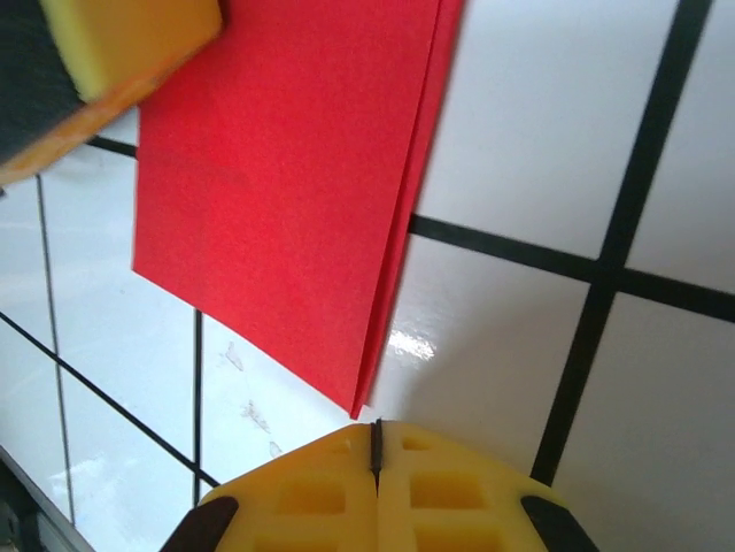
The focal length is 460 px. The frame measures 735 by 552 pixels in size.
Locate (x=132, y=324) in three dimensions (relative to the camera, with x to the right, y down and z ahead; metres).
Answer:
(-0.082, 0.015, 0.157)

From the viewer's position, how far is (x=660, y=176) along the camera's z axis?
0.064 meters

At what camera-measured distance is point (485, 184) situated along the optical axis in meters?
0.079

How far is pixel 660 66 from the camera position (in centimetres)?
6.2

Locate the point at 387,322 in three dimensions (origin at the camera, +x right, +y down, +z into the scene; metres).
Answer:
(0.004, 0.009, 0.096)

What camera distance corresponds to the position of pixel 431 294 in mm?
89

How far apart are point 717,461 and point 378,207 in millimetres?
70

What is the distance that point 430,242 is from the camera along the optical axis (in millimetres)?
87

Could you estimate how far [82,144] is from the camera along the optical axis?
0.153 meters

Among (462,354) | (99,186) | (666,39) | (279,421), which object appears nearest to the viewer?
(666,39)

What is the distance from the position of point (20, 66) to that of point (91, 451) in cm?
18.2

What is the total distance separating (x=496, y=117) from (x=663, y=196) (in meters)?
0.028

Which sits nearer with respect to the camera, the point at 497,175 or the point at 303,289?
the point at 497,175

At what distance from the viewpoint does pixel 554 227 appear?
7.4 cm

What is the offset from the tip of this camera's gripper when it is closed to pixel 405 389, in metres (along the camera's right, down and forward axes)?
(0.006, -0.011, 0.004)

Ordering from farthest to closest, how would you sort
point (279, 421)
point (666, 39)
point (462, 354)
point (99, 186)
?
point (99, 186) → point (279, 421) → point (462, 354) → point (666, 39)

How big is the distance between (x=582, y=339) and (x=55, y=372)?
225mm

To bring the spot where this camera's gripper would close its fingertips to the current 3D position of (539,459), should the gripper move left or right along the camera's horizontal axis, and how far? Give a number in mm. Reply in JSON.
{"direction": "right", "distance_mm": 30}

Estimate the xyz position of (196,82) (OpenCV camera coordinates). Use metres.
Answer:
(-0.043, -0.050, 0.114)

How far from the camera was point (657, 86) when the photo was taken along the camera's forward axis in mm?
62

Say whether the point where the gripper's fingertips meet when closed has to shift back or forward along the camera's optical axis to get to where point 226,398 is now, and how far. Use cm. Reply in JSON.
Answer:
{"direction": "forward", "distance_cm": 4.2}

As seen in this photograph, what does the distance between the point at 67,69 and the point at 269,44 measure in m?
0.040

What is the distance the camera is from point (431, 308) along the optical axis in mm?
90

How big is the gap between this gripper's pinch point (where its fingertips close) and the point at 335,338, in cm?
2.6

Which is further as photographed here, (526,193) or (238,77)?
(238,77)

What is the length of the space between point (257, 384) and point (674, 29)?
115 millimetres
